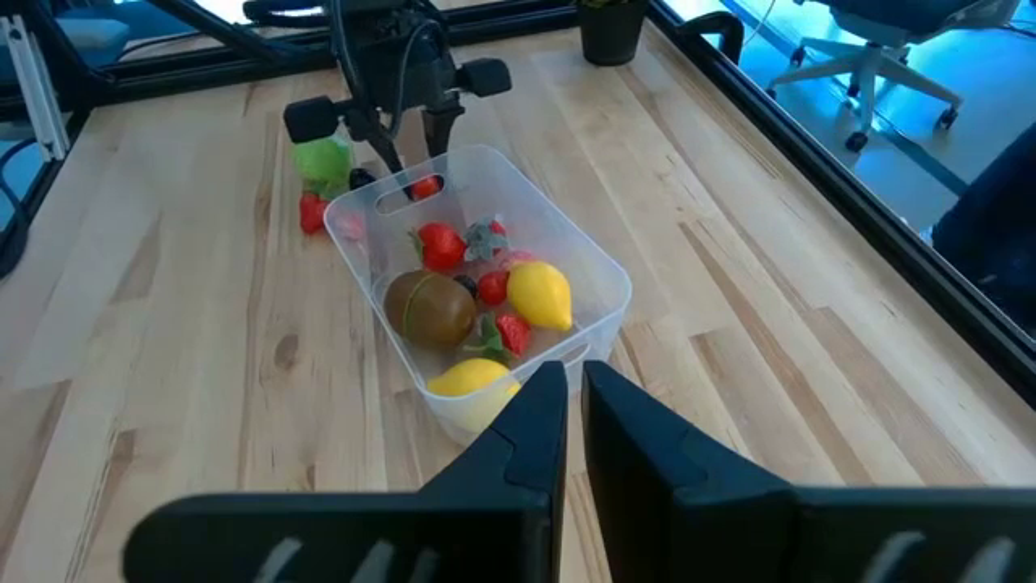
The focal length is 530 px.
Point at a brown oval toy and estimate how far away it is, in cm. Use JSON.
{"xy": [429, 305], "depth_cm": 35.5}
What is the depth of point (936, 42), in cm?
236.6
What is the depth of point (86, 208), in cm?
51.4
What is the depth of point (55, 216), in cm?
50.9
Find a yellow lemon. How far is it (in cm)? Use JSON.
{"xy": [473, 373], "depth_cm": 29.9}
